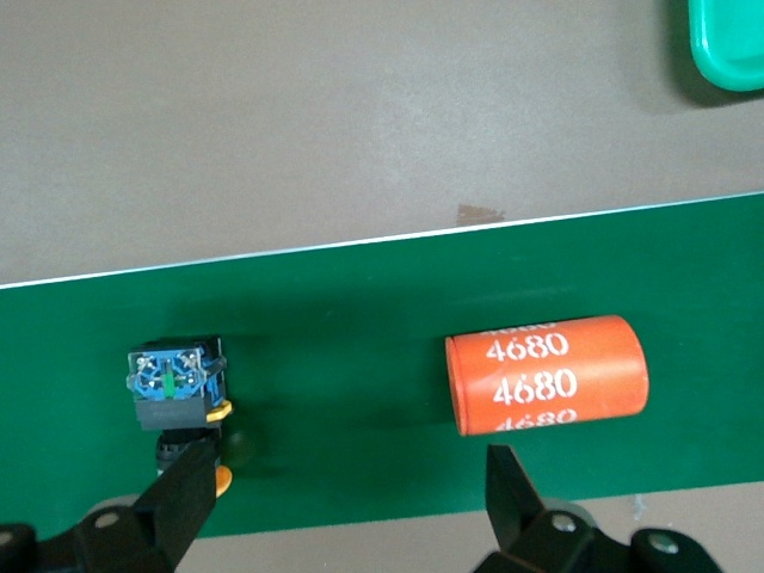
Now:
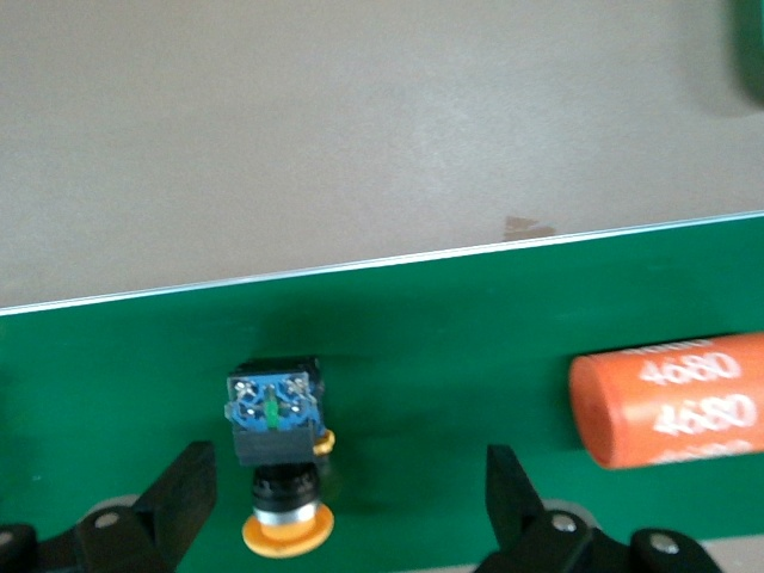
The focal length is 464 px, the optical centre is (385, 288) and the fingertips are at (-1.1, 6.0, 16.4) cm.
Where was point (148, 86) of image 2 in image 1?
[129, 81]
